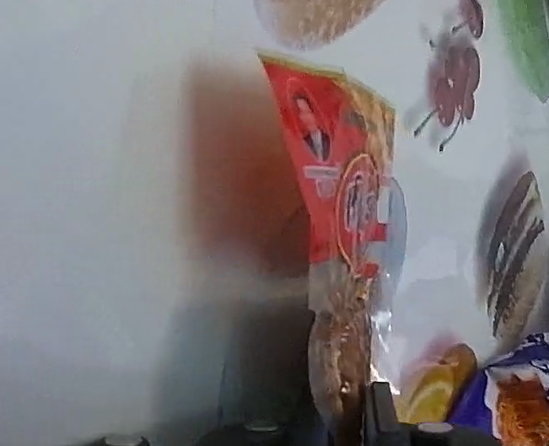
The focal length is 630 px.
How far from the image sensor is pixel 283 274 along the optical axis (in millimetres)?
160

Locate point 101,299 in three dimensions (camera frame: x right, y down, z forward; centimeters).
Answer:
(-3.2, 1.4, 11.4)

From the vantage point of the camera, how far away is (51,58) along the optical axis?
10.4cm

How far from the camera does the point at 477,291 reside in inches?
10.62

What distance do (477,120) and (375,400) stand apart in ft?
0.563

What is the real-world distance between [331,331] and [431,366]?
0.117 meters

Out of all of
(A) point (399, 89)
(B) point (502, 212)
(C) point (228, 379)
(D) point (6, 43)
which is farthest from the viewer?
(B) point (502, 212)

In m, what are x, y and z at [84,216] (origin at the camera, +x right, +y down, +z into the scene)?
(-0.035, -0.001, 0.111)

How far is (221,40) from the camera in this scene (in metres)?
0.140

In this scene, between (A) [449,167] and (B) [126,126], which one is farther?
(A) [449,167]

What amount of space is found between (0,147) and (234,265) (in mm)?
65

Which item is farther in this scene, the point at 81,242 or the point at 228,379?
the point at 228,379

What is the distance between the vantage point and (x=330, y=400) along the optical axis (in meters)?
0.127

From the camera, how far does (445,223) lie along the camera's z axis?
24.0 cm

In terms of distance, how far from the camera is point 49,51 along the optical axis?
0.339 ft

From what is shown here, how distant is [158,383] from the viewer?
4.95 inches
